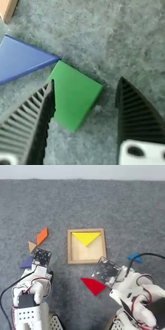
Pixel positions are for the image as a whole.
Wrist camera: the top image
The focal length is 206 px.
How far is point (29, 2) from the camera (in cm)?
16.0
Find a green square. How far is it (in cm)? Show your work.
Position in the image: (72, 94)
Opposite edges: (54, 118), (81, 73)
Apparent span = sqrt((81 - 54)^2 + (118 - 73)^2) = 52 px
Actual span: about 3.4 cm
Distance = focal length * actual span / apparent span = 206 * 3.4 / 52 = 13.5 cm
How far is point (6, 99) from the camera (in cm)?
15.3
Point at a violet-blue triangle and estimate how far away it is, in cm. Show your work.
Position in the image: (15, 61)
Opposite edges: (4, 36), (20, 77)
Apparent span = sqrt((20 - 4)^2 + (77 - 36)^2) = 44 px
Actual span: about 3.3 cm
Distance = focal length * actual span / apparent span = 206 * 3.3 / 44 = 15.4 cm
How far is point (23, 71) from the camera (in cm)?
14.4
